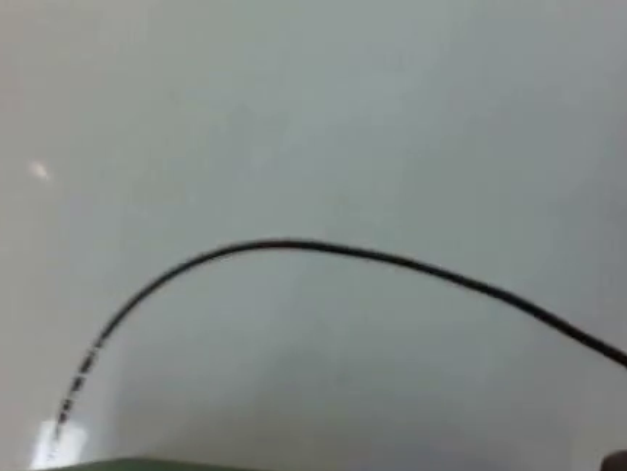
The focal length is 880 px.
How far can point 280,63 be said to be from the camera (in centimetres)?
22.2

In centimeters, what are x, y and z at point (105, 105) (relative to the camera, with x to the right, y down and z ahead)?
(-5.4, -3.3, 23.2)

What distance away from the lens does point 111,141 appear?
0.751ft

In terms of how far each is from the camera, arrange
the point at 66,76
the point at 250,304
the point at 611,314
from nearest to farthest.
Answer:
the point at 611,314 < the point at 250,304 < the point at 66,76

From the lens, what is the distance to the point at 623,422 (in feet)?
0.611

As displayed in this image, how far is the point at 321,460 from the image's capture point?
200mm

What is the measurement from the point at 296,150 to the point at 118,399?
7.4 centimetres

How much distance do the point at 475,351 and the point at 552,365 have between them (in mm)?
17

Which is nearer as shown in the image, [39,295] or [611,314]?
[611,314]

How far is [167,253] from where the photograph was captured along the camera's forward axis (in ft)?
0.719

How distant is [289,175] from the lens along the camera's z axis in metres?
0.216

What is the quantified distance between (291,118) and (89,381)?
8.1 cm

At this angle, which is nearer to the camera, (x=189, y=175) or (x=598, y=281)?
(x=598, y=281)

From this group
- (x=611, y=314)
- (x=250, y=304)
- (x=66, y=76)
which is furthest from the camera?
(x=66, y=76)

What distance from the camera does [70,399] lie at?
0.217 metres

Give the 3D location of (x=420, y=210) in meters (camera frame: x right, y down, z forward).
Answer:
(0.025, -0.006, 0.206)

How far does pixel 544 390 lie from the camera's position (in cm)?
19.1

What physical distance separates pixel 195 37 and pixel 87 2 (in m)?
0.033

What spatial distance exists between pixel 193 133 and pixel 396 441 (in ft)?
0.299

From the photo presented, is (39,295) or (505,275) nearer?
(505,275)

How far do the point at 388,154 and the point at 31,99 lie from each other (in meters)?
0.097

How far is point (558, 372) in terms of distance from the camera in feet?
0.628

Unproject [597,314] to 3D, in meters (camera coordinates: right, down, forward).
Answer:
(0.062, 0.017, 0.192)
